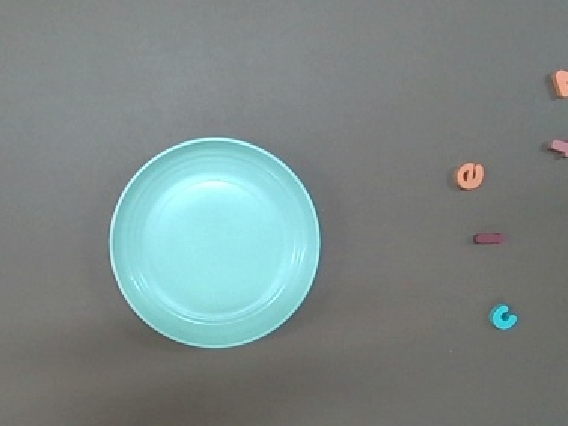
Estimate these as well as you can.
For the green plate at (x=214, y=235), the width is one hundred ninety-five millimetres.
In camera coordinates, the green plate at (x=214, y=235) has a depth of five hundred sixty-five millimetres.
